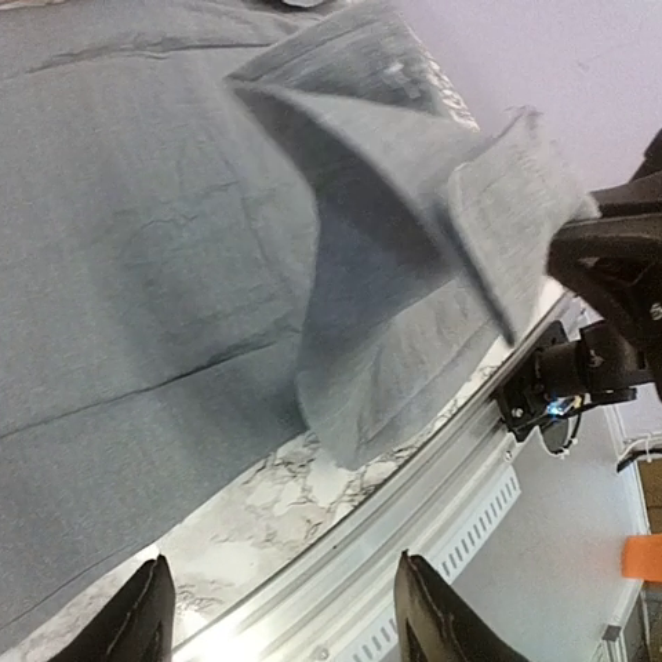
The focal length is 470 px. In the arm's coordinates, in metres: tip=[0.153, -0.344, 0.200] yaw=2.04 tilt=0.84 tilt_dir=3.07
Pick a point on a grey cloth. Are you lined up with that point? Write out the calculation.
Grey cloth: at (88, 293)
Spot straight below the gripper: (126, 504)
Gap right in the picture ≈ -0.030 m
Gap up in the picture ≈ 0.127 m
Picture right, in the arm's axes = (cos(yaw), sin(yaw)) = (cos(2.04), sin(2.04)) = (-0.452, 0.892)
Picture up, in the arm's axes = (-sin(yaw), cos(yaw)) = (-0.892, -0.452)
Move = gap right * picture right + gap up * picture up = -0.030 * (-0.452, 0.892) + 0.127 * (-0.892, -0.452) = (-0.100, -0.084) m
Goal = tip + move = (0.153, -0.344) + (-0.100, -0.084) = (0.053, -0.428) m
Distance to move = sqrt((-0.100)^2 + (-0.084)^2) = 0.131 m
Lined up (within 0.02 m)? 0.131 >= 0.02, so no
